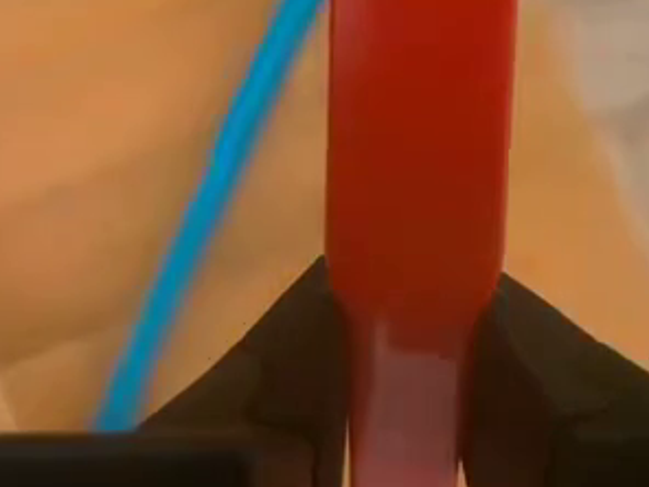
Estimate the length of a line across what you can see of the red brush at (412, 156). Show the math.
Real size ≈ 2.1 cm
Edge pixels: (327, 154), (507, 160)
Size in pixels = √((507 - 327)² + (160 - 154)²) = 180 px
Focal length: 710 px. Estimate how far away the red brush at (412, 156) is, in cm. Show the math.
Depth = focal length · real size / size in pixels = 710 · 2.1 / 180 = 8.3 cm
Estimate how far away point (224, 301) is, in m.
0.224
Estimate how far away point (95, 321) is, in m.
0.219
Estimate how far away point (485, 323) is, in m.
0.082
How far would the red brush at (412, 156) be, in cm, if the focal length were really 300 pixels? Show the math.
Depth = focal length · real size / size in pixels = 300 · 2.1 / 180 = 3.5 cm
